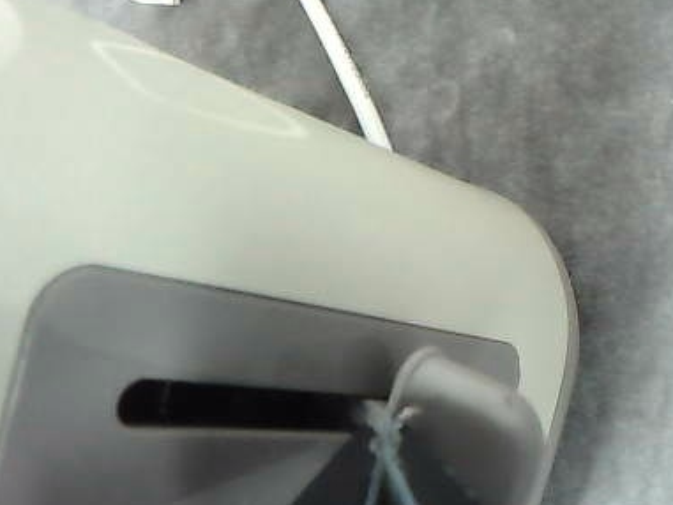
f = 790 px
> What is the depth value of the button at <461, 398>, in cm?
14.4 centimeters.
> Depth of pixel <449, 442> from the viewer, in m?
0.144 meters.
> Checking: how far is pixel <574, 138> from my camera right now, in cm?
22.7 centimeters.
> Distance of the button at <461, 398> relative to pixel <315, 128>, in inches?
2.3 inches.
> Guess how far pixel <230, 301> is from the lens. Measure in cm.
11.7 centimeters.
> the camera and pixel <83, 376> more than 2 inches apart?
Yes.
